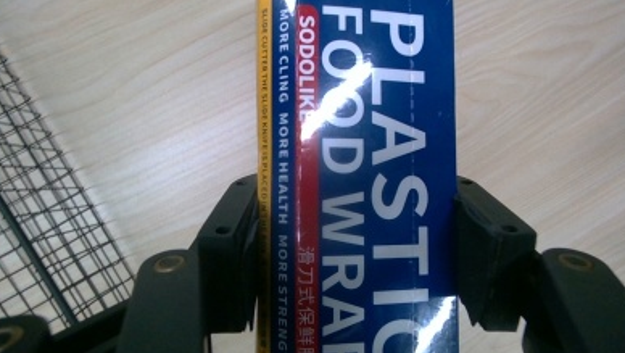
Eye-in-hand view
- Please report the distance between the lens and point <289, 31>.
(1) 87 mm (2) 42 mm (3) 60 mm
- 1
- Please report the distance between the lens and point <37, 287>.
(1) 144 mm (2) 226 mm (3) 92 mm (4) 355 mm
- 2
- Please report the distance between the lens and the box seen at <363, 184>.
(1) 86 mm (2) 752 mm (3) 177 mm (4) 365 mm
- 1
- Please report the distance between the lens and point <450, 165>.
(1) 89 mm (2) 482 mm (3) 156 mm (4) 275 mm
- 1
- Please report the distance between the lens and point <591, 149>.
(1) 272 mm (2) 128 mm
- 1
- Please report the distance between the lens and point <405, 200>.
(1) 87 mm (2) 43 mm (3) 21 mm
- 1
